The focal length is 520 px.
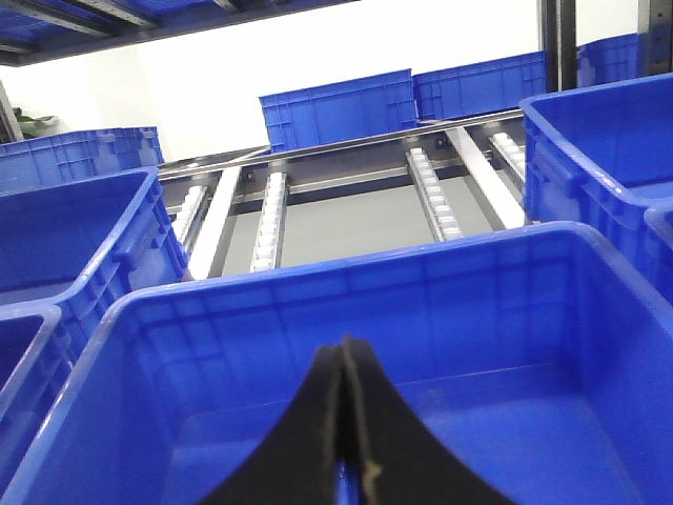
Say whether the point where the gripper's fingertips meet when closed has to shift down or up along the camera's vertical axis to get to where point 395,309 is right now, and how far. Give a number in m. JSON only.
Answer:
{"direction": "down", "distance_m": 0.033}

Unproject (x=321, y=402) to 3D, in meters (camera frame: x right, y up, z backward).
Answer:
(-0.002, -0.027, -0.087)

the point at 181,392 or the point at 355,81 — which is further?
the point at 355,81

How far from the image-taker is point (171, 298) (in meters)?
0.47

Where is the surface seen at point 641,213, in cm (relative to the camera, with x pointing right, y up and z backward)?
(27.2, 2.4, -46.0)

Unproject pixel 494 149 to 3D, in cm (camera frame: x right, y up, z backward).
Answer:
(33.5, 18.8, -107.8)

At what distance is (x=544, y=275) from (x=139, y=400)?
1.256ft

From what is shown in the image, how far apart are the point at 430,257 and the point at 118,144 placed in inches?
58.93

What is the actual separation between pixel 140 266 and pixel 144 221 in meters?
0.06

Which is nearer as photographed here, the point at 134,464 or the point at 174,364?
the point at 134,464

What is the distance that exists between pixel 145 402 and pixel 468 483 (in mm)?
471

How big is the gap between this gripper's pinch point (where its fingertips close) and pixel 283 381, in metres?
0.43

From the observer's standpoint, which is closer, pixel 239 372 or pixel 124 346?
pixel 124 346

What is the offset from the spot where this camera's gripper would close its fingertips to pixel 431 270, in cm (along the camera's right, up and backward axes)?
(8.6, 0.4, -35.0)

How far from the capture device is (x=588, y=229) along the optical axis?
44.2 centimetres

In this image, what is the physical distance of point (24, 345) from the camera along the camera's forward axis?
0.49 metres

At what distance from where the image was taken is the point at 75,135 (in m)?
1.46

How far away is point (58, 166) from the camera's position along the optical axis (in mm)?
1473

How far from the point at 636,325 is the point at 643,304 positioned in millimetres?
20

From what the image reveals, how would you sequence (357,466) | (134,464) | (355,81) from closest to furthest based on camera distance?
(357,466) → (134,464) → (355,81)

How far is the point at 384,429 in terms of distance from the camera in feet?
0.26

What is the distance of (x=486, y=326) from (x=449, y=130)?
0.69 metres

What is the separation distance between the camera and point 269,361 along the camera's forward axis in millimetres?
516

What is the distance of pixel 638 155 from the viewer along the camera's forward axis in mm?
780

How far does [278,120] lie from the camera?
148.8 cm

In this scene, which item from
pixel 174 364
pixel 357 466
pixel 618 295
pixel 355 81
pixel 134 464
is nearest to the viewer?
pixel 357 466

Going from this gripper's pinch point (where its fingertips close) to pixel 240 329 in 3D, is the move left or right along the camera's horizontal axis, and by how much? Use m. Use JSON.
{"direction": "left", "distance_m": 0.092}
